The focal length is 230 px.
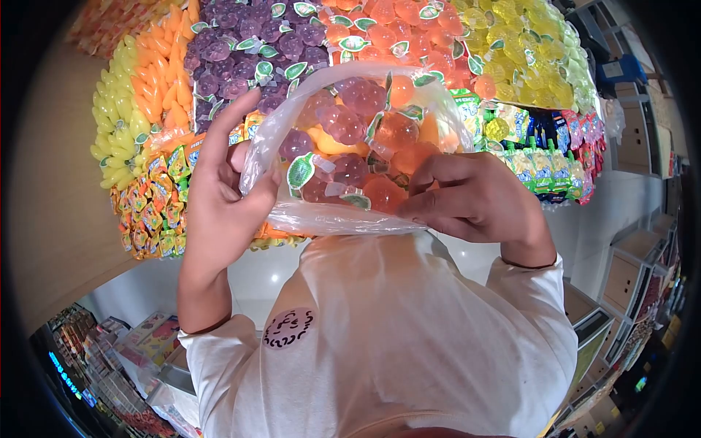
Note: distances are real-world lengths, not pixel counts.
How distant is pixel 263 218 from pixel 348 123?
0.128 meters

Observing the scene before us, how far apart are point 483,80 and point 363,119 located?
0.283m

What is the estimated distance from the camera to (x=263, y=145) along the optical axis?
0.166 meters

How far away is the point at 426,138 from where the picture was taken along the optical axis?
0.887 ft

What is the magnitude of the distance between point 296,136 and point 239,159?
0.300ft

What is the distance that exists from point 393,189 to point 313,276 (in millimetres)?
180

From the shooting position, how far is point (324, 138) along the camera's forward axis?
0.834 feet

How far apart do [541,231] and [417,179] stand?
0.498 ft

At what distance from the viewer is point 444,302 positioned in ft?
0.694

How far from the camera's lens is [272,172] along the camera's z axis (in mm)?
171

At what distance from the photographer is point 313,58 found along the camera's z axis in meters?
0.315

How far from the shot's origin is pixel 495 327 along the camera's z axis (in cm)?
17.5

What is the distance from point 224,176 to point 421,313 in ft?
0.713

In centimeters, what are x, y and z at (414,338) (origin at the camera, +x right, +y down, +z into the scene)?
(5.9, 10.8, 18.9)

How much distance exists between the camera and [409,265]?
277mm

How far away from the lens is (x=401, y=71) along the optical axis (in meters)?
0.221

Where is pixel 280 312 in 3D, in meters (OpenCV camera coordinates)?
(-0.100, 0.122, 0.281)

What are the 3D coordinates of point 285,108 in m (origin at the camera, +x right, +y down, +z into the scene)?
(-0.058, -0.098, 0.168)
